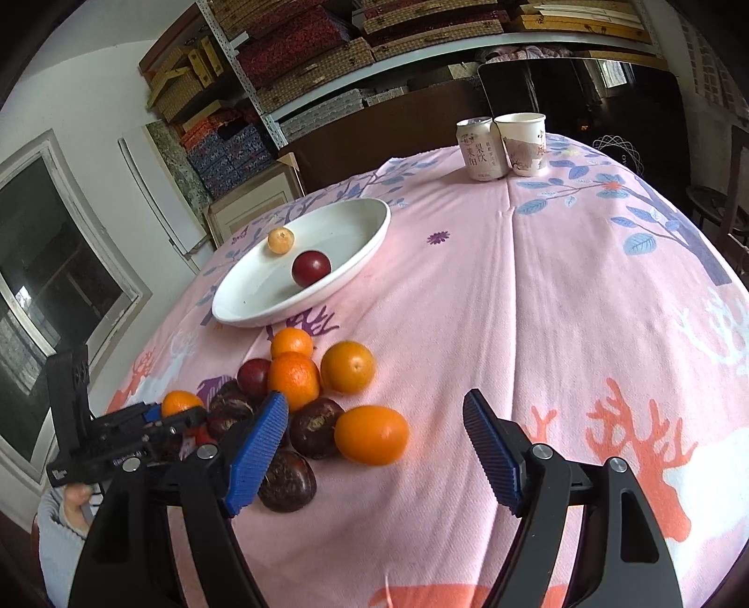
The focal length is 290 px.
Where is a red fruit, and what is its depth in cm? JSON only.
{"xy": [310, 267], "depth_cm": 28.3}
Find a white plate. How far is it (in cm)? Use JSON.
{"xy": [258, 292], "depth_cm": 36.7}
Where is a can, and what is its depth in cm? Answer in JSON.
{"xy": [480, 140], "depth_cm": 31.6}
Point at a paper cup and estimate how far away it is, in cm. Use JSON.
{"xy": [524, 129], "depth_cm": 27.1}
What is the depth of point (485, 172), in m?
0.349
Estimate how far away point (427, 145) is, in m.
0.989
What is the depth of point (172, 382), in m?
0.316
